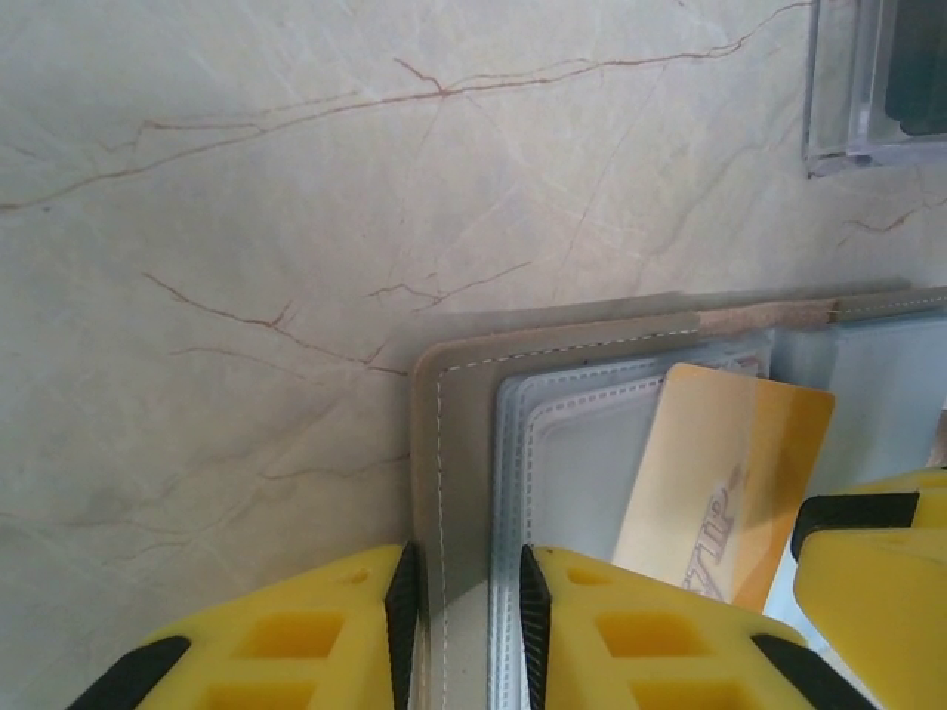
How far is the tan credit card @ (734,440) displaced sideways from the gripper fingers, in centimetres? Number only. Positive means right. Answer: 5.4
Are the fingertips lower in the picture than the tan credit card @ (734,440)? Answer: yes
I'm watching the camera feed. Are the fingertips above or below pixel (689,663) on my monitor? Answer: above
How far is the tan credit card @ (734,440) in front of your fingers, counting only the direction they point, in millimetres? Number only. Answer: 30
